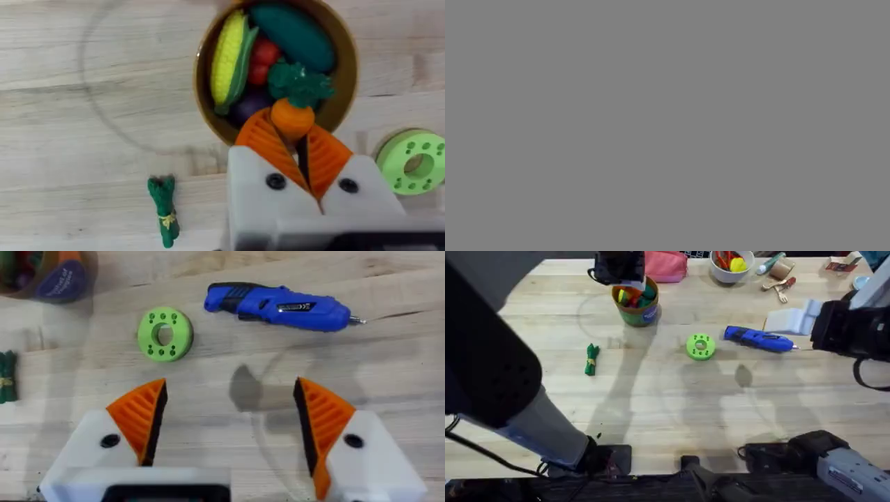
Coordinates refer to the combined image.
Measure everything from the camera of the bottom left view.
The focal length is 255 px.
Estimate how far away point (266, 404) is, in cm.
39.1
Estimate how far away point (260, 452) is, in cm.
39.5
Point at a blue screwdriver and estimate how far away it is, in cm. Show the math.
Location: (278, 307)
Edges: (208, 295), (357, 316)
Size in the image = √((357 - 208)² + (316 - 295)²) = 150 px
Physical size ≈ 21.6 cm
Distance = focal length × physical size / size in the image = 255 × 21.6 / 150 = 36.7 cm
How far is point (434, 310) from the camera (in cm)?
34.1
